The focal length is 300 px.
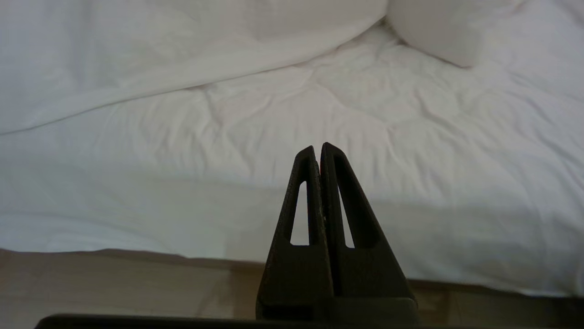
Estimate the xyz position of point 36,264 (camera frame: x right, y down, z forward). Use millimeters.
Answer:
(-725, 271, 843)

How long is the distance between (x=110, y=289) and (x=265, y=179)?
67.7 cm

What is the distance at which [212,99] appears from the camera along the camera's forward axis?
493mm

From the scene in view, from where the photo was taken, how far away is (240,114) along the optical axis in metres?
0.477

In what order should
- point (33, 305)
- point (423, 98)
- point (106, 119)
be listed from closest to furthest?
point (106, 119)
point (423, 98)
point (33, 305)

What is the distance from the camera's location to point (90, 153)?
17.44 inches

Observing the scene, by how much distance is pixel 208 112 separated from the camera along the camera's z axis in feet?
1.561

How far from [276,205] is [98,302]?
670 millimetres

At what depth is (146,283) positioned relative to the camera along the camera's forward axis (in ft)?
2.768

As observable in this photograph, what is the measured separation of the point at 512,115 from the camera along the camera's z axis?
55.0 centimetres

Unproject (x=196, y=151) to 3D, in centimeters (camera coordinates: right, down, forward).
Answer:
(-14.2, -2.6, 44.6)

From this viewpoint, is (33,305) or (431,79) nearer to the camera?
(431,79)

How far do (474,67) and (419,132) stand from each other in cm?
28.4

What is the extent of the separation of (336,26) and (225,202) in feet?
1.305

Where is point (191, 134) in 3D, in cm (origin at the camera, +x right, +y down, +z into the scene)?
(-15.3, -5.4, 45.5)

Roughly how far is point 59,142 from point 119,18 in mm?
212

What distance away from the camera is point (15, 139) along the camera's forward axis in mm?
441

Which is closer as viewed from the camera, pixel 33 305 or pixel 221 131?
pixel 221 131

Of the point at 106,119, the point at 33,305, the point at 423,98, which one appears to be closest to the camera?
the point at 106,119

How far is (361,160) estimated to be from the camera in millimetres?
461

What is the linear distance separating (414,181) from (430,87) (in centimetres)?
23.6

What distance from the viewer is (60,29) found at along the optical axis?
452 mm

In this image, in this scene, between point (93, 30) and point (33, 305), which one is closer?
point (93, 30)
